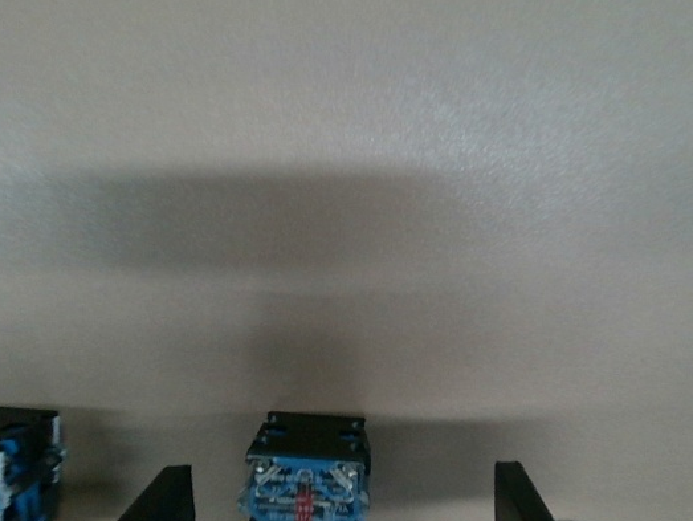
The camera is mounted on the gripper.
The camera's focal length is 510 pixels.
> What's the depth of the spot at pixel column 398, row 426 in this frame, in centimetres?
around 16.6 centimetres
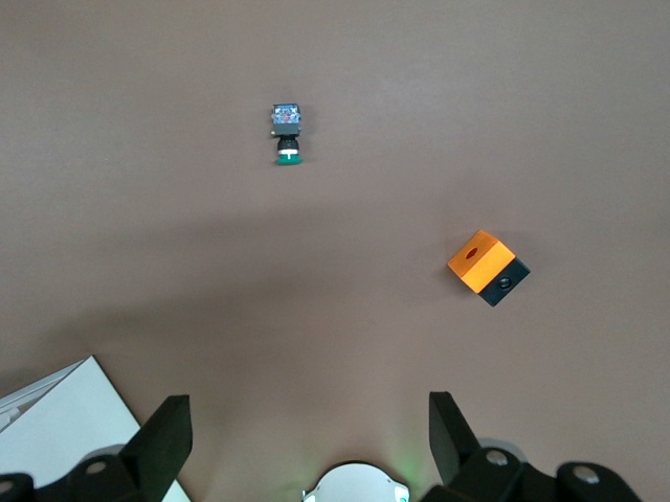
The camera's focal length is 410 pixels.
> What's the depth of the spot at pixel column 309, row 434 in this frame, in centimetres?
around 69.7 centimetres
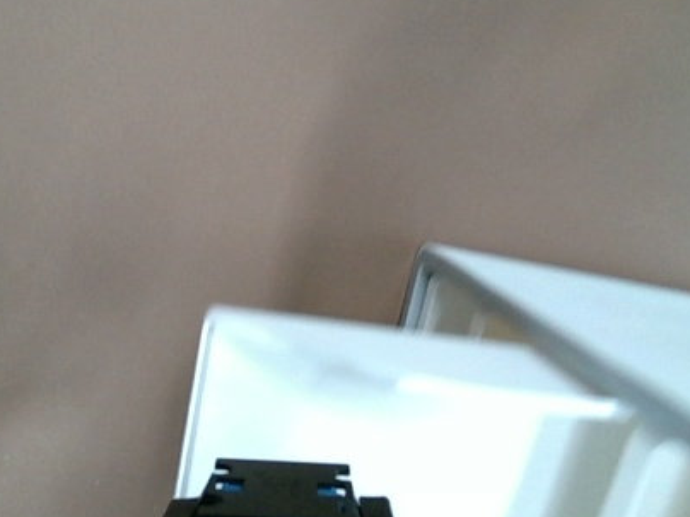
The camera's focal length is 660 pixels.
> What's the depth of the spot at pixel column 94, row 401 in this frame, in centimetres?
around 39.4 centimetres
